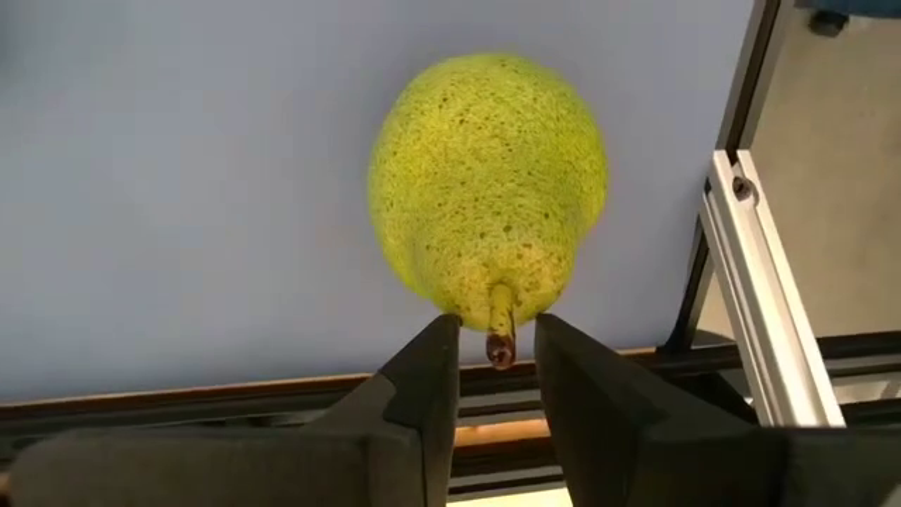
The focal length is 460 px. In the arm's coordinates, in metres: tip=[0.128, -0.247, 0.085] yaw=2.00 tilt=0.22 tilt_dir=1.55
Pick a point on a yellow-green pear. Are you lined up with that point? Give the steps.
Yellow-green pear: at (489, 193)
Going straight down, the gripper lands at: (496, 337)
Gap right in the image ≈ 0.003 m
Gap up in the image ≈ 0.028 m
Image right, in the arm's axes = (cos(yaw), sin(yaw)) = (cos(2.00), sin(2.00)) = (-0.416, 0.909)
Image up, in the arm's axes = (-sin(yaw), cos(yaw)) = (-0.909, -0.416)
Move = gap right * image right + gap up * image up = 0.003 * (-0.416, 0.909) + 0.028 * (-0.909, -0.416) = (-0.027, -0.009) m
Target = tip + move = (0.128, -0.247) + (-0.027, -0.009) = (0.101, -0.256) m
Distance to move = sqrt((-0.027)^2 + (-0.009)^2) = 0.028 m
Lined up (within 0.02 m)? 0.028 >= 0.02, so no
